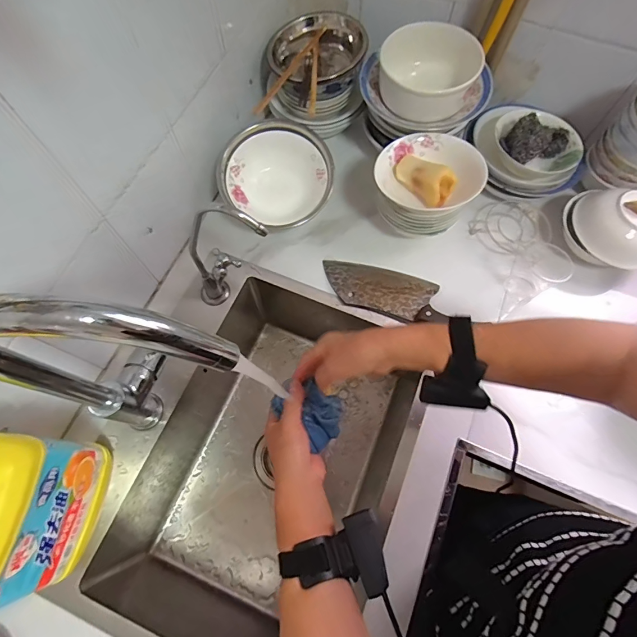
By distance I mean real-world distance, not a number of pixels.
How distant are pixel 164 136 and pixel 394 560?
2.194ft

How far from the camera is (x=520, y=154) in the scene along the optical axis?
598mm

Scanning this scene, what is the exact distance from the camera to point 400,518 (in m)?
0.57

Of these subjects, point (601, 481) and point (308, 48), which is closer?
point (601, 481)

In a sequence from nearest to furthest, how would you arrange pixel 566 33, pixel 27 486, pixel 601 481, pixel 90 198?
1. pixel 27 486
2. pixel 90 198
3. pixel 601 481
4. pixel 566 33

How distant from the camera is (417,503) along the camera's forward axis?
575mm

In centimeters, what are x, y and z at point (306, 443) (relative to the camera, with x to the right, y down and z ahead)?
(-1.4, 14.3, 43.4)

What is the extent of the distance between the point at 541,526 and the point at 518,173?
517 millimetres

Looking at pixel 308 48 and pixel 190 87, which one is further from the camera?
pixel 308 48

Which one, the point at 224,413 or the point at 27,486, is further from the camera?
the point at 224,413

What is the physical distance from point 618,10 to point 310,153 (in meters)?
0.48

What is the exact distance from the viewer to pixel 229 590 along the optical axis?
60.4 centimetres

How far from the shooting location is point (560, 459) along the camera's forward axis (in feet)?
1.69

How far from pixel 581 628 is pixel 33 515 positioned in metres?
0.45

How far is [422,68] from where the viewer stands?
0.61 m

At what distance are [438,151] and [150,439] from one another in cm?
59.0

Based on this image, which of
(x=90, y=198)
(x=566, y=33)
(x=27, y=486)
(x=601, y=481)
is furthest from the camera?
(x=566, y=33)

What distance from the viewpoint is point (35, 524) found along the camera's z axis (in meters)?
0.36

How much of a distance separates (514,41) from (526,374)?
586 millimetres

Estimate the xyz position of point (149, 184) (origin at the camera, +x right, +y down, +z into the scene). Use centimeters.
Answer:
(-21.8, -17.3, 49.0)

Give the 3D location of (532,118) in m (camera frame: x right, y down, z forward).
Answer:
(0.339, -0.317, 0.600)

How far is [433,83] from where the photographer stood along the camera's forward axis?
0.62m

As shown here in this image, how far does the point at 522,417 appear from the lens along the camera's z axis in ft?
1.73
